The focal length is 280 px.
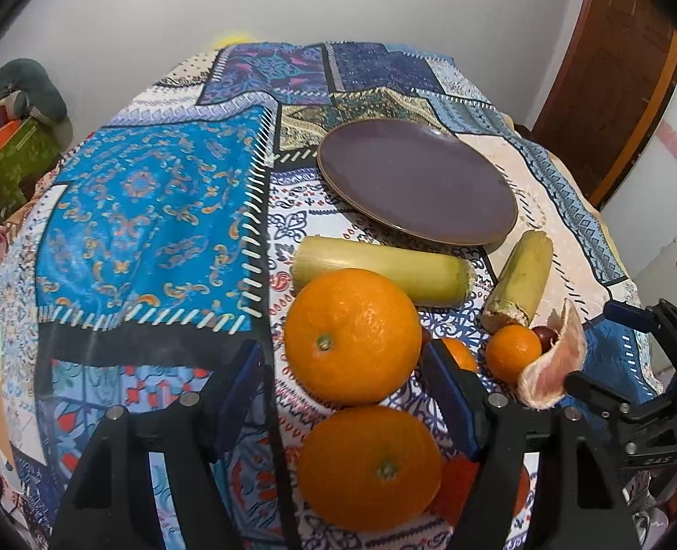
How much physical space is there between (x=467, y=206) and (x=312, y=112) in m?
0.220

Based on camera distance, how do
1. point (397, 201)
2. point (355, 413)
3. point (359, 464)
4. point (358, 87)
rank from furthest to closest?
point (358, 87) > point (397, 201) > point (355, 413) > point (359, 464)

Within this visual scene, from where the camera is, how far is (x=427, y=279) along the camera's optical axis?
0.159 m

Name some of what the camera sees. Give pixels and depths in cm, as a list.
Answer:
- big orange [352,337]: 10.8 cm

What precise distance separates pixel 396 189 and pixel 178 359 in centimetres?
20.9

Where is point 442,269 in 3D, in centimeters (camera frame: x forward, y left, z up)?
(16.1, -6.2, 0.3)

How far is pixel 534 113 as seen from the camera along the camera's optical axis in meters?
1.507

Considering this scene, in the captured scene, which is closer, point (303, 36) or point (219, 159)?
point (219, 159)

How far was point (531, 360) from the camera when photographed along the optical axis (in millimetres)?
128

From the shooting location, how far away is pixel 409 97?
0.368 metres

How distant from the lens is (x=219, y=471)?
0.331ft

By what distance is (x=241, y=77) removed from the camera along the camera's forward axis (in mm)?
308

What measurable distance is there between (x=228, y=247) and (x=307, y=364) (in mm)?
110

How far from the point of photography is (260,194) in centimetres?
20.5

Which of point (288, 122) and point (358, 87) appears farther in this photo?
point (358, 87)

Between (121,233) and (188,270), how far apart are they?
0.074m

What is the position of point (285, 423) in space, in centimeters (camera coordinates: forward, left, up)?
(13.1, 2.8, -7.8)

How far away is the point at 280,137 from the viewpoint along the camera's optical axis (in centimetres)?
26.8
